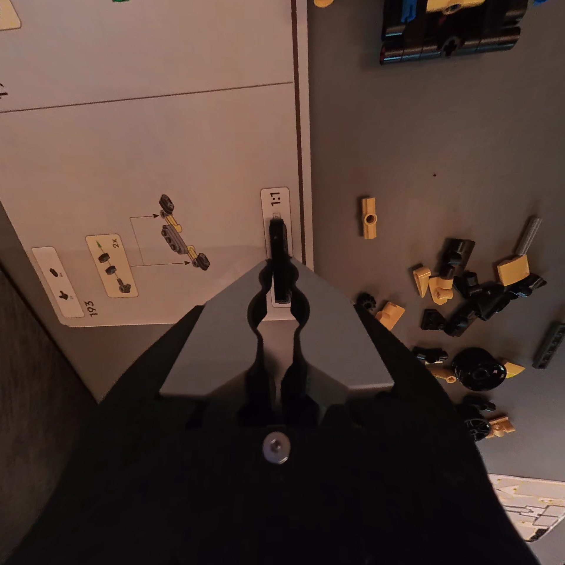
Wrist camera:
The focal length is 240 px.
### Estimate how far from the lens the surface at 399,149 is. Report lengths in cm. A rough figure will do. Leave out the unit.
13

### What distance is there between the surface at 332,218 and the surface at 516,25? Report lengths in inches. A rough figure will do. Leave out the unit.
4

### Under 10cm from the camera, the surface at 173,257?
no

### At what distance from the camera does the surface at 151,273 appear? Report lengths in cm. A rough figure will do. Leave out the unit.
16

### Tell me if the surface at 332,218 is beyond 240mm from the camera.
no

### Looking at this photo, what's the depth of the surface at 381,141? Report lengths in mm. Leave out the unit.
131

